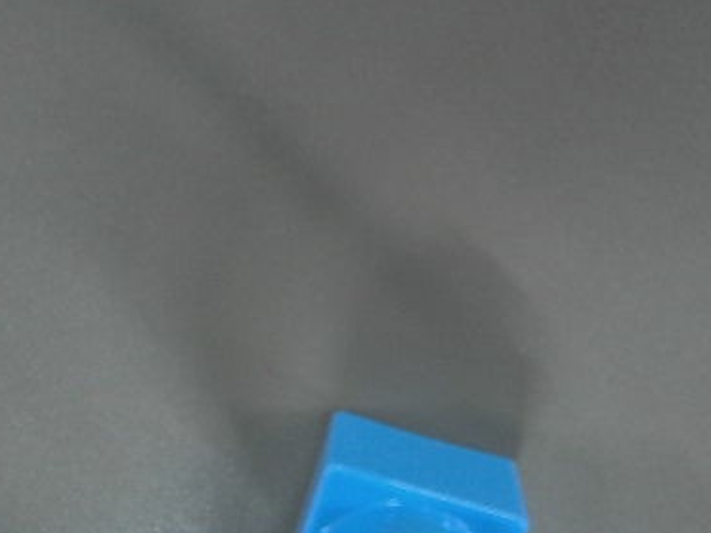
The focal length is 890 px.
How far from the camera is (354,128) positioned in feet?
0.431

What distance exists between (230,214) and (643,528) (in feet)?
0.285

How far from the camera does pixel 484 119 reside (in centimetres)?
13.0

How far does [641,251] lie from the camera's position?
0.439ft

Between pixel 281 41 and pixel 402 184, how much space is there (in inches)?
1.04

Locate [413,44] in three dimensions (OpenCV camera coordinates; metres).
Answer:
(0.008, -0.031, 0.128)

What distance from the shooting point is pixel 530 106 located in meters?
0.129

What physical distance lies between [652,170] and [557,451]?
48 mm

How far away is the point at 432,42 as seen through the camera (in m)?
0.127

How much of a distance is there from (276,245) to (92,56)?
0.037 m

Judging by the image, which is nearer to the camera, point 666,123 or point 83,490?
point 666,123

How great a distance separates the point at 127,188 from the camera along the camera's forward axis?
0.447ft

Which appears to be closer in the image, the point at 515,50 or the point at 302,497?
the point at 515,50

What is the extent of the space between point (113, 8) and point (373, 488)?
0.077 meters

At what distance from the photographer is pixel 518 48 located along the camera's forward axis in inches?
5.00

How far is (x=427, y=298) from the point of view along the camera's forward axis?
0.138m

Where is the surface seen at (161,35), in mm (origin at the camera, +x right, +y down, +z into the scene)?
(-27, -32, 130)

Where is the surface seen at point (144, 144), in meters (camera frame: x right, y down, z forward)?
(-0.031, -0.018, 0.134)

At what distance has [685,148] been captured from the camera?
129mm
